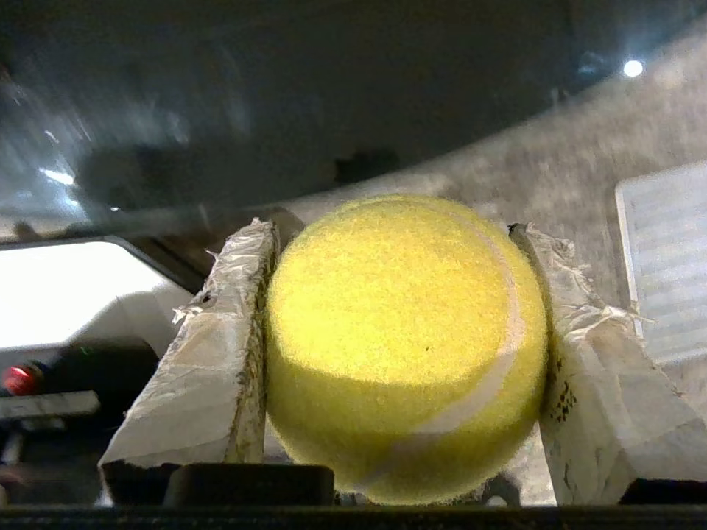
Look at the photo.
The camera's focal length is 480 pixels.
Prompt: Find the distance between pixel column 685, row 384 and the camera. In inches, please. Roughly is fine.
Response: 27 in

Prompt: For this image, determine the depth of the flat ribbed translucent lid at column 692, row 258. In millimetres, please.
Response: 653 mm

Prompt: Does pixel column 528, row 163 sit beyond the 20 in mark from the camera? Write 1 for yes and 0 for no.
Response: 1

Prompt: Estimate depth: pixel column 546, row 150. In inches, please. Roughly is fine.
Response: 25 in

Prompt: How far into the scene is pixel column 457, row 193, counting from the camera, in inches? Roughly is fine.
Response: 26 in

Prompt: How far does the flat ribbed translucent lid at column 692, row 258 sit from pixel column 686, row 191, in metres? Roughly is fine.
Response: 0.09 m

